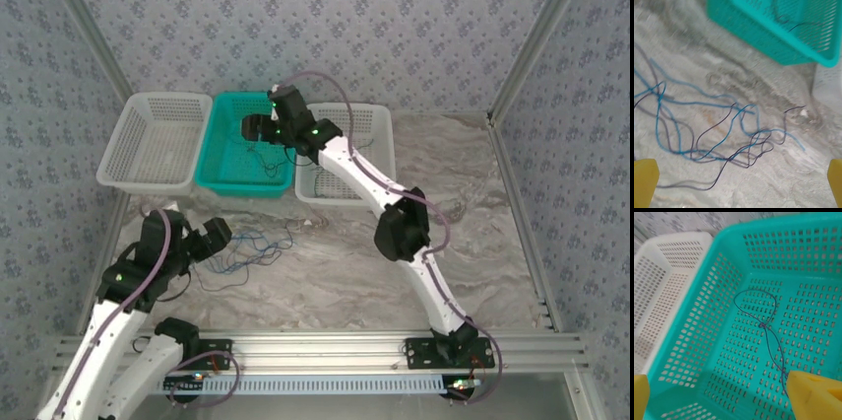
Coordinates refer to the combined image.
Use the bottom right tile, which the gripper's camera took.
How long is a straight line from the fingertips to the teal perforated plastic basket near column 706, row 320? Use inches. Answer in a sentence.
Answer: The gap between the jaw tips and the teal perforated plastic basket near column 706, row 320 is about 9.1 inches.
